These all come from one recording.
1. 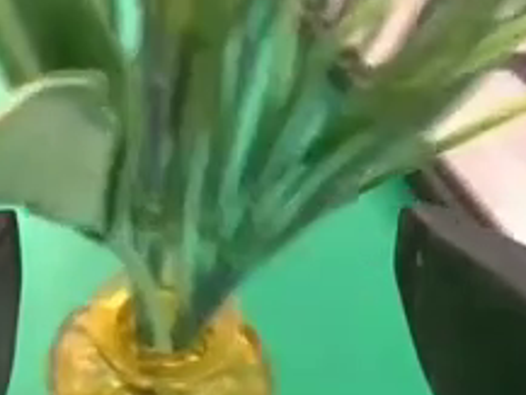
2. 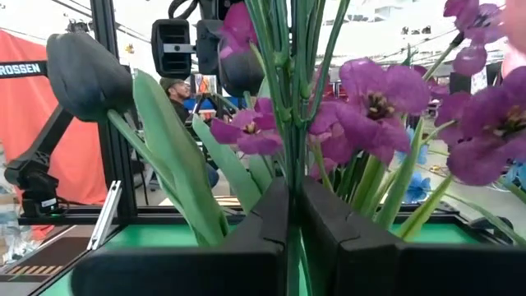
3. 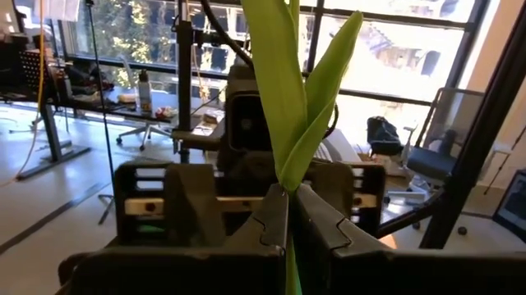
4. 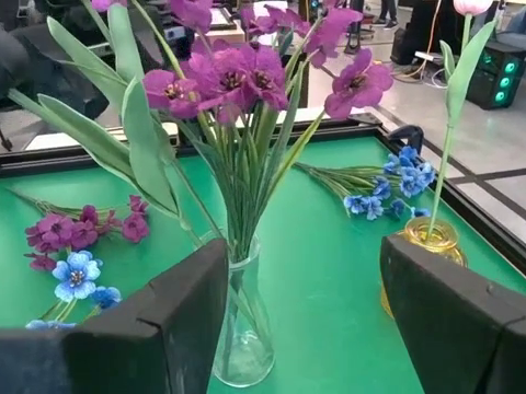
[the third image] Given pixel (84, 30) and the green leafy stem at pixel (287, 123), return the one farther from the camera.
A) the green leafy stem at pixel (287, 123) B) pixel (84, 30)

B)

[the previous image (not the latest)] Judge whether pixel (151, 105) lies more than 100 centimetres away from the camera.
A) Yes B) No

A)

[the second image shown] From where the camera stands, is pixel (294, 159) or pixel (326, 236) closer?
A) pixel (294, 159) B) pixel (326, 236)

B)

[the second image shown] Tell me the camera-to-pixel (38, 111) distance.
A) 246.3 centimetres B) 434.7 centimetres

A)

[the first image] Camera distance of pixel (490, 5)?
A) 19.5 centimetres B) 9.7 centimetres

A)

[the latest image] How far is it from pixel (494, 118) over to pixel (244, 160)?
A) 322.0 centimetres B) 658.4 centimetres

A)

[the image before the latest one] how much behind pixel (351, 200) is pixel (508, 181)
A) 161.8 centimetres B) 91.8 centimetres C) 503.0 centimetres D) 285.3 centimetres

D)

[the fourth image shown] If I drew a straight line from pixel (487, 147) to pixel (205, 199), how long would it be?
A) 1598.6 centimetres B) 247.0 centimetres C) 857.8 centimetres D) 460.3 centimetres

B)

